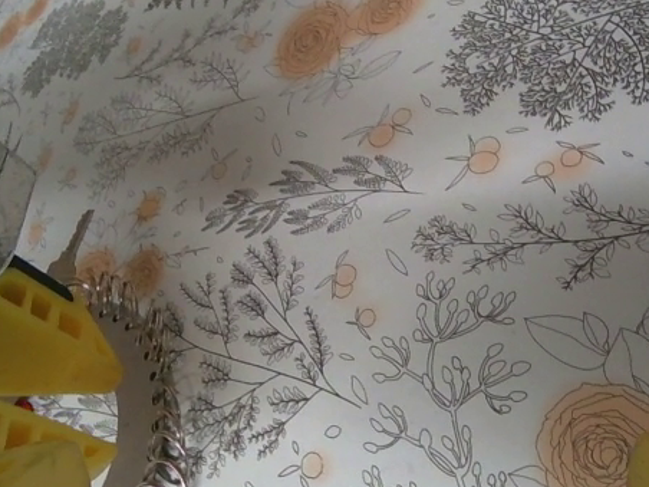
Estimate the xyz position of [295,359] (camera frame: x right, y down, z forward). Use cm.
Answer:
(-1.1, 4.5, 21.6)

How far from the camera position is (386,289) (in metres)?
0.205

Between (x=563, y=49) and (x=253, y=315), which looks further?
(x=253, y=315)

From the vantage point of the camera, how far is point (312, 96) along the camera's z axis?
262mm

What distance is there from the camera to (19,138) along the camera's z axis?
16.44 inches

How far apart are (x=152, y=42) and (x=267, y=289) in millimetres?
211

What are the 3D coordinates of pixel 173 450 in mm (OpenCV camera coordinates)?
(-62, 85, 233)

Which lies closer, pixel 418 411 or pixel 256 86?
pixel 418 411

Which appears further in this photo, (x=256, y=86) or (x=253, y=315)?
(x=256, y=86)

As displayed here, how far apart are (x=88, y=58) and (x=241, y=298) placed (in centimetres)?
25.9

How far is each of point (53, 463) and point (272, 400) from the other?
0.437ft

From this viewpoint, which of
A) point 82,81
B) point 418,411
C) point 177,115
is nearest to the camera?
point 418,411

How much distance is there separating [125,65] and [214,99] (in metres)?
0.104

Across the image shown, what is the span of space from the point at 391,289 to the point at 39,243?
0.810ft

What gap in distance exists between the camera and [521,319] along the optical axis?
17.4cm

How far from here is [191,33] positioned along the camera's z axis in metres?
0.340

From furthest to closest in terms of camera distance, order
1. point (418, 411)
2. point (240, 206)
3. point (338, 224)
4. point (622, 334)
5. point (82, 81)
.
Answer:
point (82, 81)
point (240, 206)
point (338, 224)
point (418, 411)
point (622, 334)

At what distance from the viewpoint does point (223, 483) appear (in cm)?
21.4

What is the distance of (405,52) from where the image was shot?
9.45 inches

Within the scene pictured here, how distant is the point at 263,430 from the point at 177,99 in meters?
0.197

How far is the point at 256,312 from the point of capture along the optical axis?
23.5 cm

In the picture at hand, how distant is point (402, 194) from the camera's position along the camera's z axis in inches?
8.47

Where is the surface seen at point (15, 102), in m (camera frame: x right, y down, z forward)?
(-0.240, -0.109, 0.445)
